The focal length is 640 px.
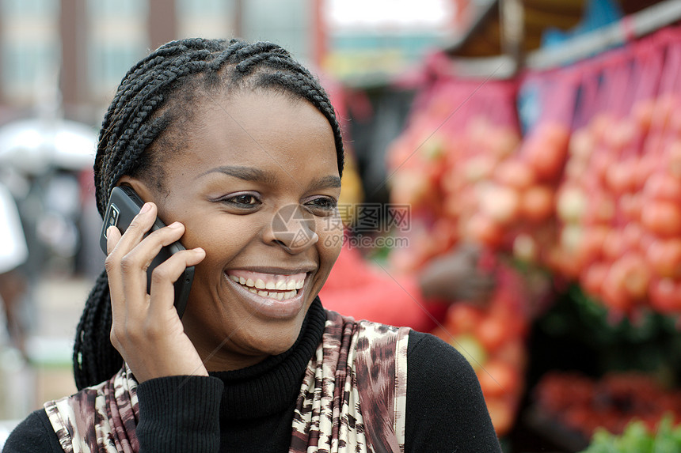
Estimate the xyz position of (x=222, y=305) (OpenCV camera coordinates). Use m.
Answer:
(-0.21, 0.14, 1.11)

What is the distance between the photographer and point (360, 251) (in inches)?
166

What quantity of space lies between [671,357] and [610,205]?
1.57 meters

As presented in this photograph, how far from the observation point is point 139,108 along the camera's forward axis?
1.15 metres

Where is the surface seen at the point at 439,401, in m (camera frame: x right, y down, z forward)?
(0.18, 0.31, 1.13)

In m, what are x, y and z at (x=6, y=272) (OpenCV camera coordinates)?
(-2.36, 0.32, 4.49)

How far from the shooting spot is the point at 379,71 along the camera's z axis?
4.37 m

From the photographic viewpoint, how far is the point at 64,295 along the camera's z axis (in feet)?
45.3

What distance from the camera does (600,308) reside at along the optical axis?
10.6 feet

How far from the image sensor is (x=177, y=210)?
43.9 inches

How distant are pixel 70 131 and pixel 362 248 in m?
6.29

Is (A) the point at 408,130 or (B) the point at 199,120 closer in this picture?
(B) the point at 199,120

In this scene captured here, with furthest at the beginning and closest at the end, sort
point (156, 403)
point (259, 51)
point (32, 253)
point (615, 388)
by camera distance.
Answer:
point (32, 253) > point (615, 388) > point (259, 51) > point (156, 403)

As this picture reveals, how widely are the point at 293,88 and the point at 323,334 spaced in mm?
474

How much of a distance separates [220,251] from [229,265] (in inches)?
1.2

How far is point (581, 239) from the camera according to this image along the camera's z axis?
90.6 inches

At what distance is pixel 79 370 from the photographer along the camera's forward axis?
141 centimetres

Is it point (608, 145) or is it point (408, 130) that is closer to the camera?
point (608, 145)

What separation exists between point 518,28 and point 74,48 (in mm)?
26236

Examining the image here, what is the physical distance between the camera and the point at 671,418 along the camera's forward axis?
2832mm

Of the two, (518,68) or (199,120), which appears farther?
(518,68)

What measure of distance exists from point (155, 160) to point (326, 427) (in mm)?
563

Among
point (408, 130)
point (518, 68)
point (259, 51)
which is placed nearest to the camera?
point (259, 51)
